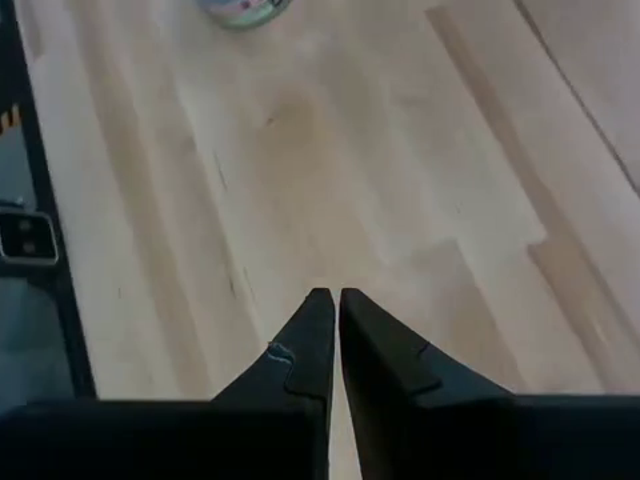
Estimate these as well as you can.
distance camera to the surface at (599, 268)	221 millimetres
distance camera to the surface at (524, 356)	226 millimetres
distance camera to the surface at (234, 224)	293 millimetres
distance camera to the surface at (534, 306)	228 millimetres
